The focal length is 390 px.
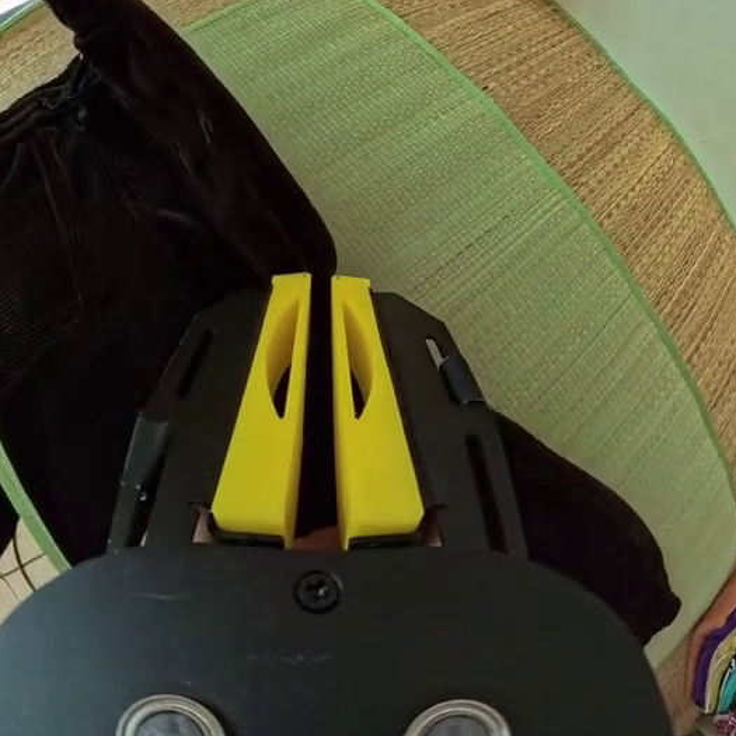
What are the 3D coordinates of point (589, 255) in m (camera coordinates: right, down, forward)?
(0.243, -0.110, 0.380)

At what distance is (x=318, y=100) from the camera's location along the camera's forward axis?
1.109 ft

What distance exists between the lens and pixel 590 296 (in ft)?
1.246

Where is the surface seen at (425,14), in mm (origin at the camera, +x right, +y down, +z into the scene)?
(89, -431, 359)

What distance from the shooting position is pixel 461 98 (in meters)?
0.361

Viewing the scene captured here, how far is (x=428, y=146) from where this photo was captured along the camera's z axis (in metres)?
0.354

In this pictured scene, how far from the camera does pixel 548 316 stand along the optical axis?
0.371m

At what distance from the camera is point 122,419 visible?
0.296m

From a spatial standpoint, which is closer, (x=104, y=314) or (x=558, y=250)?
(x=104, y=314)

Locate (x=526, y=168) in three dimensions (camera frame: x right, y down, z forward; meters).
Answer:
(0.178, -0.205, 0.371)

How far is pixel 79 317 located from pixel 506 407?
0.401 m

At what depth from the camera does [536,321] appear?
369mm

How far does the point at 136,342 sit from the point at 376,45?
0.411 metres

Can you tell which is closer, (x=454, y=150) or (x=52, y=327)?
(x=52, y=327)

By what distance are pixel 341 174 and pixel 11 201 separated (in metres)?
0.350

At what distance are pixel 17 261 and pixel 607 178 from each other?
2.154 ft

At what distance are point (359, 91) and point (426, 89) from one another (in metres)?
0.077

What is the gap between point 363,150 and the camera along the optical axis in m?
0.344

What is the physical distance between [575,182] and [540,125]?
79 millimetres

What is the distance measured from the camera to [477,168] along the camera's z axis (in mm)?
363
